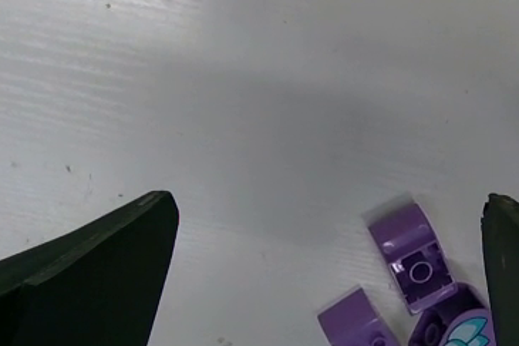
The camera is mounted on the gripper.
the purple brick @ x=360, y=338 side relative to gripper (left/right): Right.
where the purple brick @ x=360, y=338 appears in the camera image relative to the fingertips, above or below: Below.
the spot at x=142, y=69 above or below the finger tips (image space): Above.
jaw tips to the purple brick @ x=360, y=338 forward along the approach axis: 3.5 cm.
